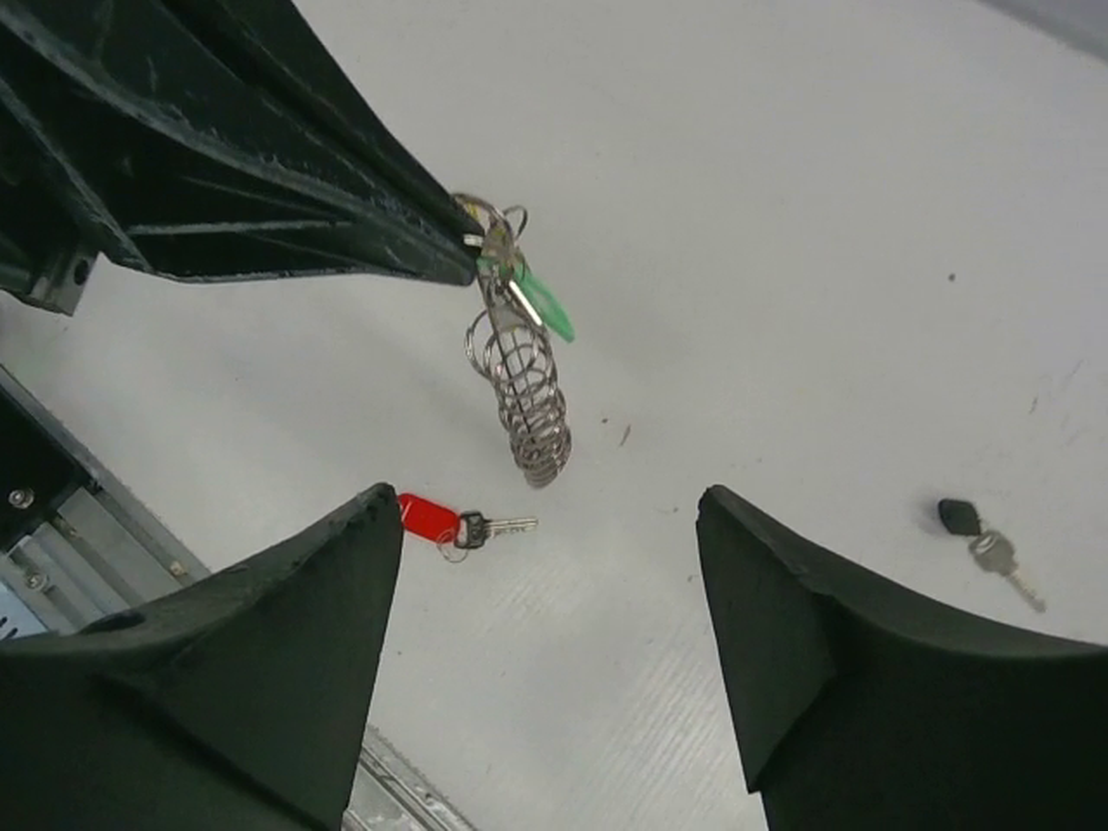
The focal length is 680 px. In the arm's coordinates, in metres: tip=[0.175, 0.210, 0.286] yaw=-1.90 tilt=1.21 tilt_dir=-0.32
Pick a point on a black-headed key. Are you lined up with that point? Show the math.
Black-headed key: pixel (982, 539)
Where the gripper would land if it went straight down: (576, 597)
Offset right in the picture ≈ 0.248 m
Offset up in the picture ≈ 0.033 m
Picture right, in the arm's axes = (cos(yaw), sin(yaw)) = (cos(-1.90), sin(-1.90)) = (-0.323, -0.946)
Picture up, in the arm's axes = (-sin(yaw), cos(yaw)) = (0.946, -0.323)
Move = offset right × picture right + offset up × picture up = 0.248 × (-0.323, -0.946) + 0.033 × (0.946, -0.323) = (-0.049, -0.245) m
Goal = tip + move = (0.175, 0.210) + (-0.049, -0.245) = (0.126, -0.035) m
Distance to move = √((-0.049)² + (-0.245)²) = 0.250 m
Lined up (within 0.02 m)? 0.250 ≥ 0.02, so no
